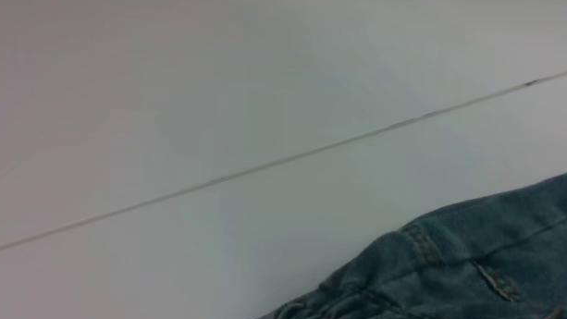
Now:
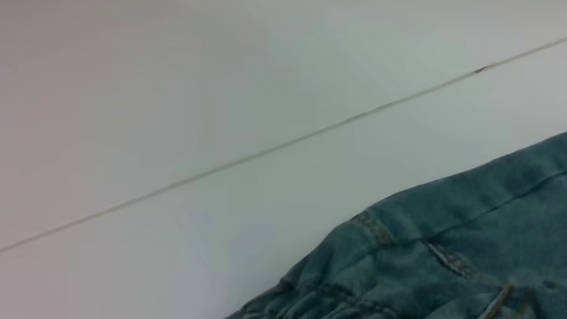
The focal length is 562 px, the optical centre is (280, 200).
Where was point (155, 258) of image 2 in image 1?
[190, 247]
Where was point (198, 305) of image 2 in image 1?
[230, 299]
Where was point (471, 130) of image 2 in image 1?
[517, 145]
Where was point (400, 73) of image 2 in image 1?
[446, 80]
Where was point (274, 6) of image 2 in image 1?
[320, 0]
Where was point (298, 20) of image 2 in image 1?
[344, 17]
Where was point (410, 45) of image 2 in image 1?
[457, 52]
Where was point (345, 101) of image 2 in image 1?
[388, 103]
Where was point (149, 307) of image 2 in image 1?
[181, 296]
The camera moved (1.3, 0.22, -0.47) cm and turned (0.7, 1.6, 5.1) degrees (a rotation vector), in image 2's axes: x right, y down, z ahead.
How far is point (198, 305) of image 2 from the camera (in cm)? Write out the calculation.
In image 1: (230, 299)
Lens distortion: small
Without the rotation = (230, 299) rotated by (-0.7, -1.6, -5.1) degrees = (223, 311)
Parallax in x = 223 - 198 = 25 px
Pixels from centre = 223 - 280 = -57 px
Depth = (focal length × move right - pixels from centre × move ahead) / parallax = (562 × 1.3 - (-57) × (-0.47)) / 25 = (730.6 - 26.79) / 25 = 703.81 / 25 = 28.2 cm
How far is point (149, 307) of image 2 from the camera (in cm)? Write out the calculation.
In image 1: (181, 296)
Lens distortion: small
Without the rotation = (181, 296) rotated by (-0.7, -1.6, -5.1) degrees = (174, 313)
Parallax in x = 174 - 149 = 25 px
Pixels from centre = 174 - 280 = -106 px
Depth = (focal length × move right - pixels from centre × move ahead) / parallax = (562 × 1.3 - (-106) × (-0.47)) / 25 = (730.6 - 49.82) / 25 = 680.78 / 25 = 27.2 cm
